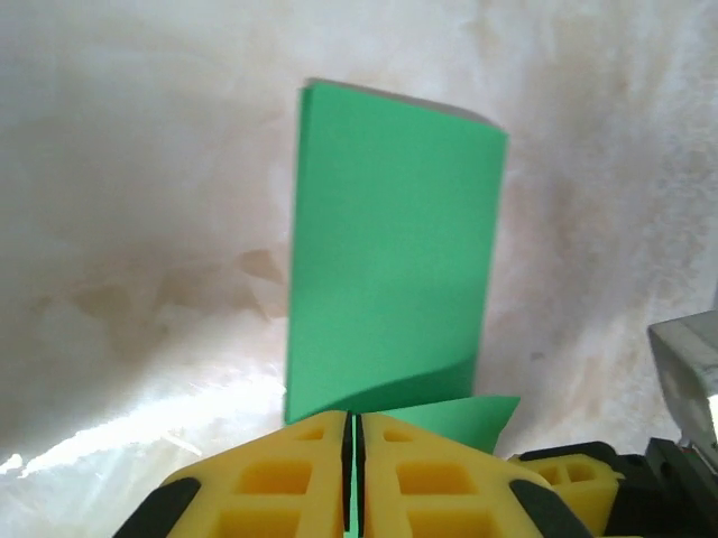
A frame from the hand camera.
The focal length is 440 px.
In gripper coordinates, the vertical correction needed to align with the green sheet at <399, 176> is 3.8cm up.
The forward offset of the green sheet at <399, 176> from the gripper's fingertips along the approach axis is 7.1cm.
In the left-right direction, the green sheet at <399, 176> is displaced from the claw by 1.4cm to the right.
